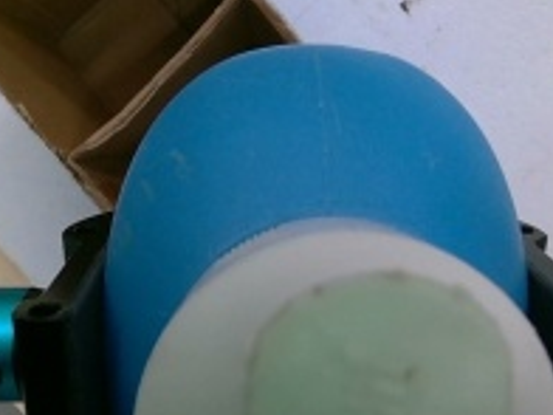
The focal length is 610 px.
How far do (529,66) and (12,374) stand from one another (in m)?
0.380

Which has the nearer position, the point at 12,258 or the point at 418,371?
the point at 418,371

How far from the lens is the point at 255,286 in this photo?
0.196 feet

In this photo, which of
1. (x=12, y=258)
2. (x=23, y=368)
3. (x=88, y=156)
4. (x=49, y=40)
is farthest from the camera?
(x=12, y=258)

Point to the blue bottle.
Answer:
(308, 213)

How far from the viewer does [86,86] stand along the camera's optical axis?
380mm

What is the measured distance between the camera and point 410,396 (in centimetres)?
5.6

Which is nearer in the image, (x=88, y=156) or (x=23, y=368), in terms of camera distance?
(x=23, y=368)

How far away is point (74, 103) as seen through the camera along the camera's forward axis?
1.047 feet

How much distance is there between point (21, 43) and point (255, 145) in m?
0.267

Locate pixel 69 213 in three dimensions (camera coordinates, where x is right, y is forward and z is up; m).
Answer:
(-0.140, 0.407, -0.004)

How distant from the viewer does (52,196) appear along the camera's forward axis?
0.407 meters

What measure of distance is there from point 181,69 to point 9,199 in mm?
231

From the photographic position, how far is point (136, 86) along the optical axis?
0.391 meters

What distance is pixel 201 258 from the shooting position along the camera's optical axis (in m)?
0.080

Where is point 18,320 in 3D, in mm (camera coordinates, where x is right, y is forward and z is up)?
(-34, 78, -15)

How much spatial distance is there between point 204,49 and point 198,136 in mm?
158

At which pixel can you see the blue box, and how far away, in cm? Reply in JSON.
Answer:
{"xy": [69, 32], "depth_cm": 38.9}

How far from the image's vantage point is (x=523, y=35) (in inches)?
15.33
